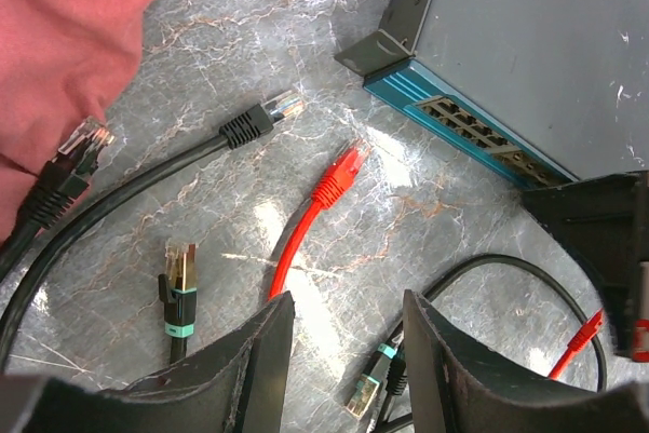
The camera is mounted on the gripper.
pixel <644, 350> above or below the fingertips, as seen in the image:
Below.
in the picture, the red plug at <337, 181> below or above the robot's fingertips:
Above.
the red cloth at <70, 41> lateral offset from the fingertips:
Left 9.8 cm.
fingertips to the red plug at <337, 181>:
8.9 cm.
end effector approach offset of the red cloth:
7.1 cm.
